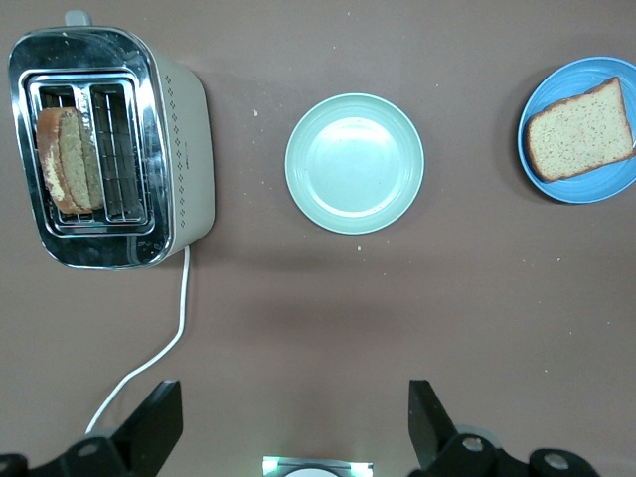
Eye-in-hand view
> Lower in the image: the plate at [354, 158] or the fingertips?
The fingertips
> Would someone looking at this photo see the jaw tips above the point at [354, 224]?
No
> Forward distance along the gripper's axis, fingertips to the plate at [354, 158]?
About 415 mm
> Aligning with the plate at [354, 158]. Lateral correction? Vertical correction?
58 mm right / 150 mm up
